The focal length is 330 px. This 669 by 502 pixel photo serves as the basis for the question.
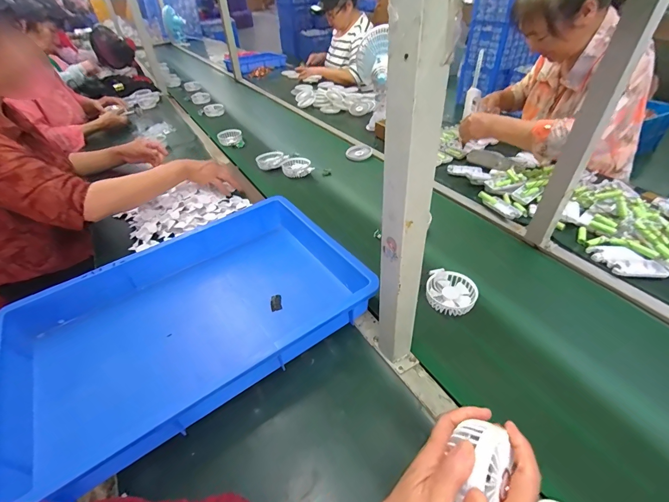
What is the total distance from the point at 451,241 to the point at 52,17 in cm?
142.4

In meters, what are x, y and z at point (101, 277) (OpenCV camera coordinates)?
(-0.446, 0.050, 0.629)

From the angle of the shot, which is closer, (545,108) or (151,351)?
(151,351)

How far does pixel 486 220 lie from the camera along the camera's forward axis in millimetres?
752

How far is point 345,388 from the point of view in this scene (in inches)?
20.13

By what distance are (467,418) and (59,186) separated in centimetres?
86.4

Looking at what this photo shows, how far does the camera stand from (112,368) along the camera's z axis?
577 millimetres

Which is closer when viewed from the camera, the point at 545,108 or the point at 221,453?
the point at 221,453

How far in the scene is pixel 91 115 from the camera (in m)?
1.342

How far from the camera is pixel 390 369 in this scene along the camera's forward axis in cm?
52.2

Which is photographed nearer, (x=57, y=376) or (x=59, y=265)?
(x=57, y=376)

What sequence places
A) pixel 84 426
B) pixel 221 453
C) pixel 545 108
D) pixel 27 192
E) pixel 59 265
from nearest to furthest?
pixel 221 453 < pixel 84 426 < pixel 27 192 < pixel 59 265 < pixel 545 108

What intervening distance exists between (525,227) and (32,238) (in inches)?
45.62

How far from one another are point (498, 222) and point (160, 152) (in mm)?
1029

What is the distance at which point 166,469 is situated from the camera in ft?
1.427

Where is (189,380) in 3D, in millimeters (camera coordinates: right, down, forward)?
(-273, 244, 620)

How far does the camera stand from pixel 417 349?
2.315 ft

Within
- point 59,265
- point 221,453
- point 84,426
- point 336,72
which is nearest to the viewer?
point 221,453

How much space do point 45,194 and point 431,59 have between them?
0.809 metres

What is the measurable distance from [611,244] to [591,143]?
0.243 metres

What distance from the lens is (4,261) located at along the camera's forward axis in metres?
0.797

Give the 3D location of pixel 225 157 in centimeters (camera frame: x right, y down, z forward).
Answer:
(-37.6, -32.3, 113.8)

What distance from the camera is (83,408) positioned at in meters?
0.543
